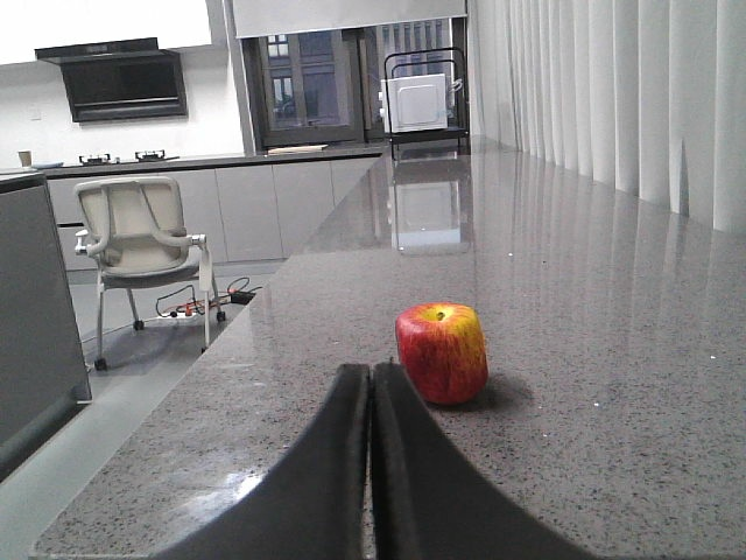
Input: Check whether the apple @ 438,335 measures more than 3cm from side to side.
Output: Yep.
Input: What's the range from the camera to the apple @ 438,335, in centimeters?
Output: 39.5
